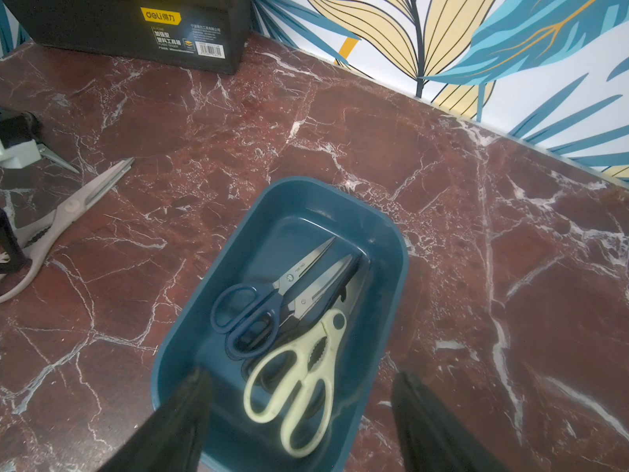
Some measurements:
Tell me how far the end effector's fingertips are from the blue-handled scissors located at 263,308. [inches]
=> approx. 7.0 inches
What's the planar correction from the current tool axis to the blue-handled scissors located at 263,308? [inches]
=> left: 1.5 inches; down: 3.8 inches
